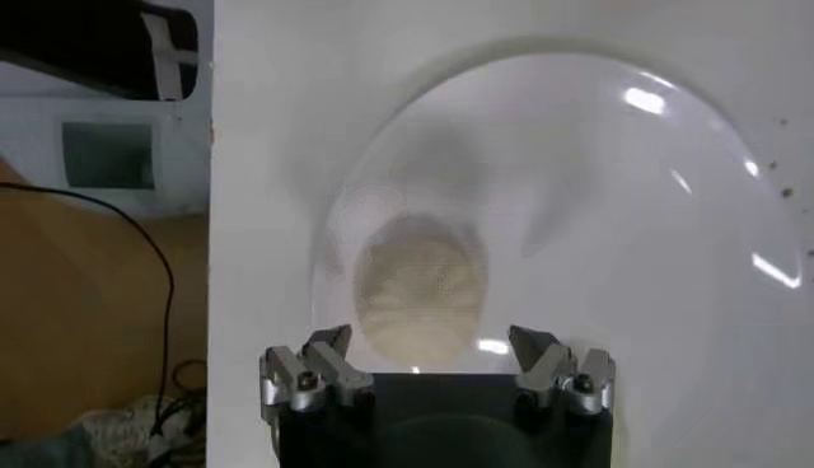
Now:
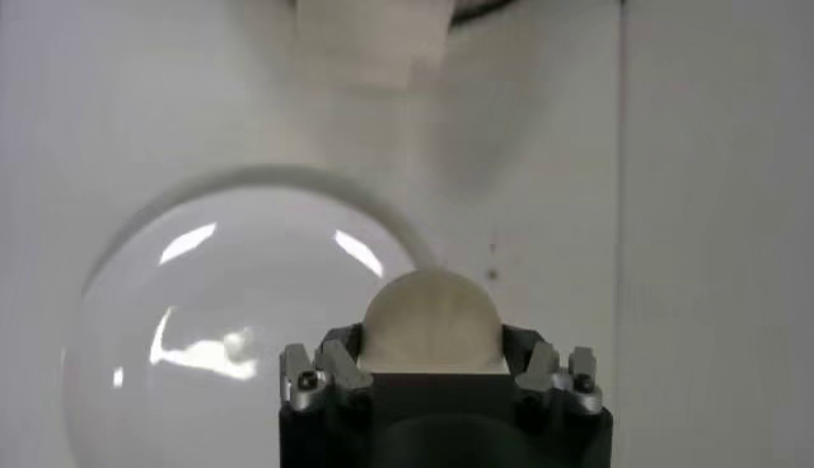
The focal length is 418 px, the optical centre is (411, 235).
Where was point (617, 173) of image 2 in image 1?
out of view
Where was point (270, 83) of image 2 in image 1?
out of view
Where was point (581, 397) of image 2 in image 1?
on the gripper
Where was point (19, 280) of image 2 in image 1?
[256, 209]
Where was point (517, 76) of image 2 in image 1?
out of view
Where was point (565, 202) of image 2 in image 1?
out of view
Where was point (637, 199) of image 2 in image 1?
out of view
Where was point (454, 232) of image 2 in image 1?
[781, 142]
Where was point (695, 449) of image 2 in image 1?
out of view
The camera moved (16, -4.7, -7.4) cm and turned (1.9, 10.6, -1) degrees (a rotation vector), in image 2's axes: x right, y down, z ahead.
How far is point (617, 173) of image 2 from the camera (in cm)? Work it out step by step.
In image 1: out of view, so can't triangulate
Depth by eye: about 44.5 cm
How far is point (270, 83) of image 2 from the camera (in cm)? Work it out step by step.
In image 1: out of view, so can't triangulate
Depth by eye: about 37.5 cm
